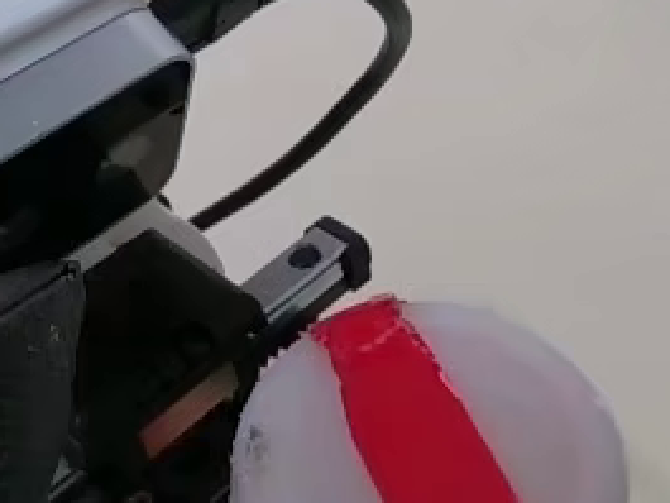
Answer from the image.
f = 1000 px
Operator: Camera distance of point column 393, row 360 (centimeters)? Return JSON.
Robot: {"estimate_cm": 10.3}
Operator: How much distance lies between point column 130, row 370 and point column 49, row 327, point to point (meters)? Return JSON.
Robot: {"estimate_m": 0.060}
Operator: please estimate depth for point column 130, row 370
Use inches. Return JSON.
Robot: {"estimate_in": 5.9}
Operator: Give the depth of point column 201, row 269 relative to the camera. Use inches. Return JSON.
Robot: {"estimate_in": 6.2}
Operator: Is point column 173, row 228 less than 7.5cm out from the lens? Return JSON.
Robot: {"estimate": false}
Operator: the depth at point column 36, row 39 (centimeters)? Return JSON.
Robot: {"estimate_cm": 13.1}
